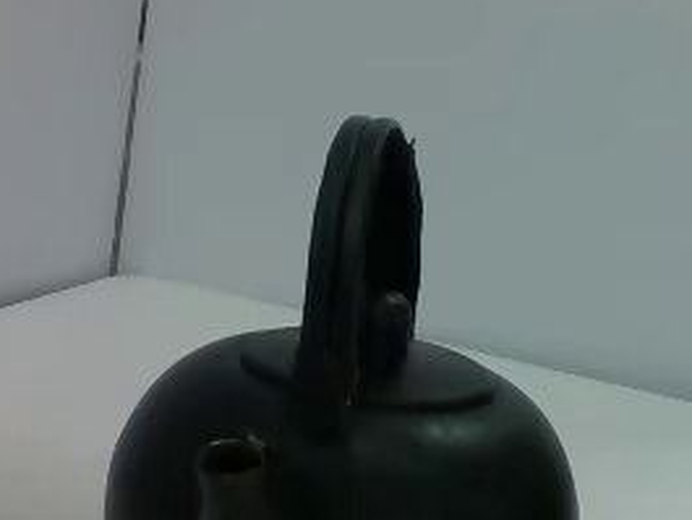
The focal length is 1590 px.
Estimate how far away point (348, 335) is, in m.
0.410
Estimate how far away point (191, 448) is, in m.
0.421
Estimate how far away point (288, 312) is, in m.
0.869
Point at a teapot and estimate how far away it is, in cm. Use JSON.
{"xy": [340, 503], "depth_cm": 40.0}
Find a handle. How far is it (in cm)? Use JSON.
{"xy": [364, 239], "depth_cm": 41.2}
